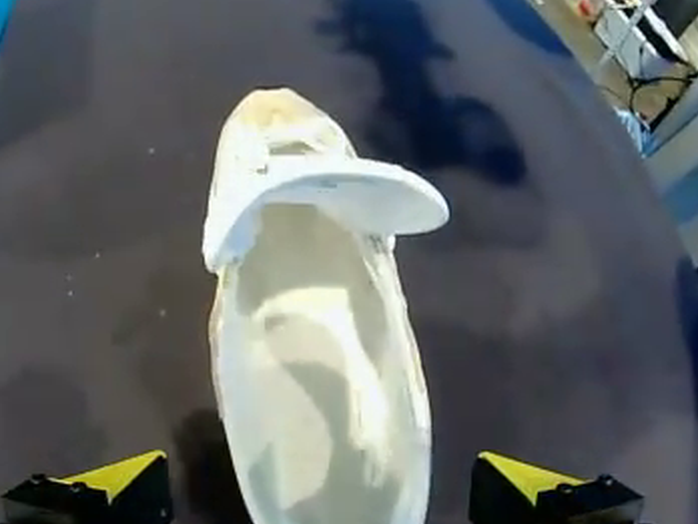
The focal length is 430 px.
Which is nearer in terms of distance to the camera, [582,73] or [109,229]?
[109,229]

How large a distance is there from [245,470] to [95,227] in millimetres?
212

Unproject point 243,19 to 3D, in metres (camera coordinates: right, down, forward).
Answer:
(-0.097, -0.237, 0.353)

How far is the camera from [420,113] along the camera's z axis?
331 millimetres

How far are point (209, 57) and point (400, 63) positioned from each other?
0.551 ft

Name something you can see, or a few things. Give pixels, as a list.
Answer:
- sneaker [309, 350]

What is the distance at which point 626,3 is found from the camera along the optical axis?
4.775 feet

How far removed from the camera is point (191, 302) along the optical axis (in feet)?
0.845

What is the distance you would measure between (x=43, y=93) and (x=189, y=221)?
8.97 inches

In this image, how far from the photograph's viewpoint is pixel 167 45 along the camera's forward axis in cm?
33.4

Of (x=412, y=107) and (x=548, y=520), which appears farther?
(x=412, y=107)

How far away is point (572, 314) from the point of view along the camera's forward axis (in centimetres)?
28.6

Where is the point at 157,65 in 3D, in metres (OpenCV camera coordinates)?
(-0.167, -0.180, 0.323)

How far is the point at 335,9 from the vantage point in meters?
0.371

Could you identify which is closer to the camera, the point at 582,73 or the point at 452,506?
the point at 452,506

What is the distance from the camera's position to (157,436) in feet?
0.740

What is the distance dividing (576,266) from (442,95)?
7.07 inches

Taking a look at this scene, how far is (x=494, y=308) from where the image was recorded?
0.917 feet
